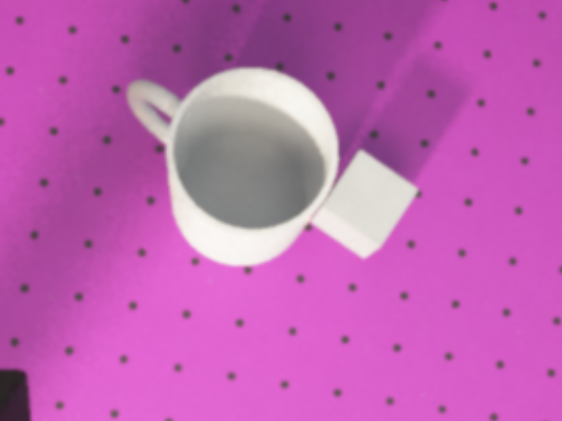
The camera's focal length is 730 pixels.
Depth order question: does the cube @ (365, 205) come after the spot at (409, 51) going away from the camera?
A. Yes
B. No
B.

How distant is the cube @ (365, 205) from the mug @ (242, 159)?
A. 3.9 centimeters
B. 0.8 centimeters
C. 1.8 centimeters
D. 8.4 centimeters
D.

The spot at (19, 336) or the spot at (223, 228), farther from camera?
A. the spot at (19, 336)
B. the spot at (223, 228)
A.

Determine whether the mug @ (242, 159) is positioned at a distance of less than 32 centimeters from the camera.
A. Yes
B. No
B.

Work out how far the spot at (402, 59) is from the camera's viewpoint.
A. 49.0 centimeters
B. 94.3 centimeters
A.

